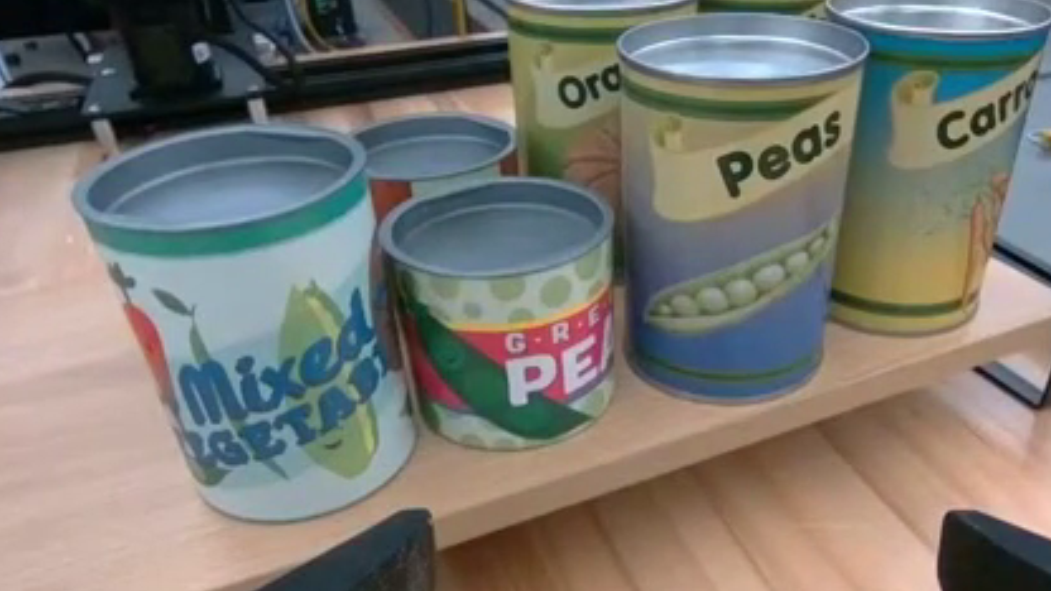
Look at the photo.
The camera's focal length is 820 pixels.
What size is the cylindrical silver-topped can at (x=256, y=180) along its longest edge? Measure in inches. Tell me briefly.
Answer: Approximately 4.1 in.
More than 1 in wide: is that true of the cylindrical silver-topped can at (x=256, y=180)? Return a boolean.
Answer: true
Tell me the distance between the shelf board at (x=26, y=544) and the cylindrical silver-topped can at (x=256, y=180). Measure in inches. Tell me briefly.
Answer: About 4.4 in.
